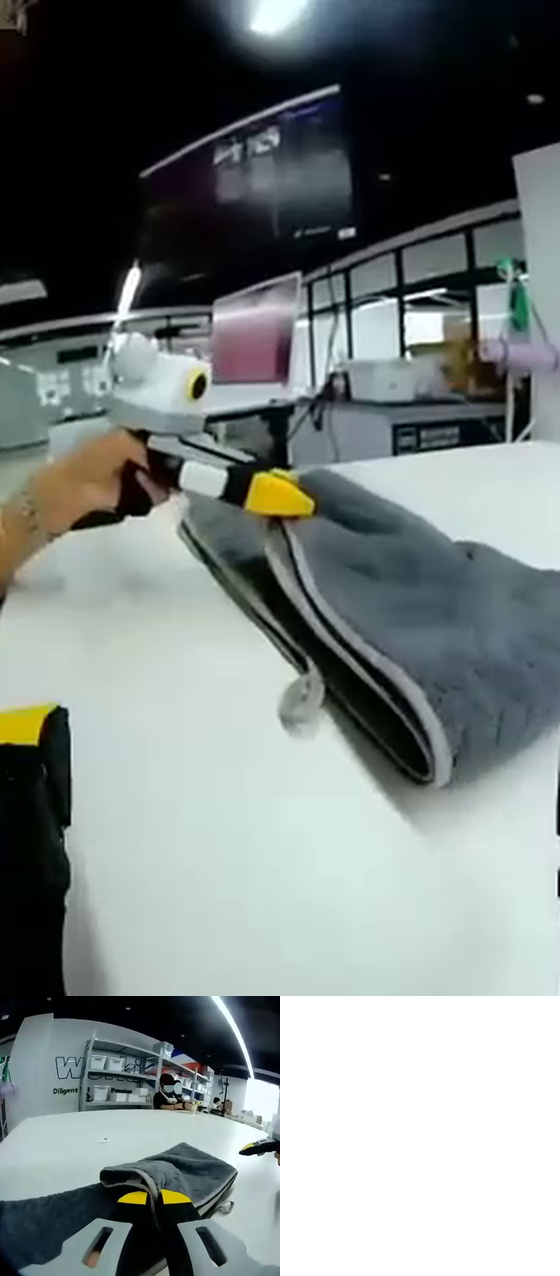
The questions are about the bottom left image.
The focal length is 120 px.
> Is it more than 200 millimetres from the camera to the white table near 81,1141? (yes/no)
Yes.
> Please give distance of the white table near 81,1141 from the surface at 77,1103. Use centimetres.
230.7 centimetres.
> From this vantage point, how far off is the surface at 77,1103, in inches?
89.7 inches.
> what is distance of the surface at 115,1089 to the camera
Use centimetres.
266.8 centimetres.
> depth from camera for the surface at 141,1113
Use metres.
1.011 metres.
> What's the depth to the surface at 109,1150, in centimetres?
34.8 centimetres.
